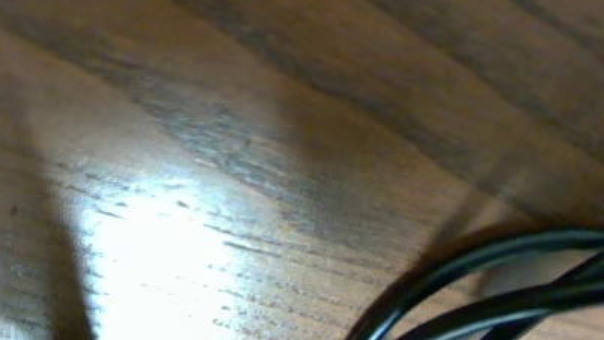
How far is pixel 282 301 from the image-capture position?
9.3cm

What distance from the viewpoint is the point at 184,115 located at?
0.07m

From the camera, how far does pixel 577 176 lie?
91mm

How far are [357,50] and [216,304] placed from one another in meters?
0.05

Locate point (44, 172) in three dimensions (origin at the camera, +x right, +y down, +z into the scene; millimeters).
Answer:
(-40, 0, 74)

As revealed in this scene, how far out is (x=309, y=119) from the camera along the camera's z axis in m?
0.08

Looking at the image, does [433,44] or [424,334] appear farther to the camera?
[424,334]

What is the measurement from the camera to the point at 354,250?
90 mm

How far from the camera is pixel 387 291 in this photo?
9.6cm

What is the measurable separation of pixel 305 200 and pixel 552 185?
4.6 cm

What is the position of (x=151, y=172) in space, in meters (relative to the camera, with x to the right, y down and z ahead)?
(-0.024, 0.000, 0.078)

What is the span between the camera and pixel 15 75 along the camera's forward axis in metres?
0.07

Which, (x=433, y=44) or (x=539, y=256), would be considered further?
(x=539, y=256)

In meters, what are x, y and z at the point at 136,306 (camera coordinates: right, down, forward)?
(-0.031, 0.025, 0.088)

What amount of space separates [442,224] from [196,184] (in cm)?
4.5

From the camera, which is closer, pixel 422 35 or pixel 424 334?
pixel 422 35

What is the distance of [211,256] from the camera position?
0.282 ft

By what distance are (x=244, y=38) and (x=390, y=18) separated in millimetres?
22

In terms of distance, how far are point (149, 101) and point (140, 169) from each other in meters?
0.01

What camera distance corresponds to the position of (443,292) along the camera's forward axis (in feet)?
0.32
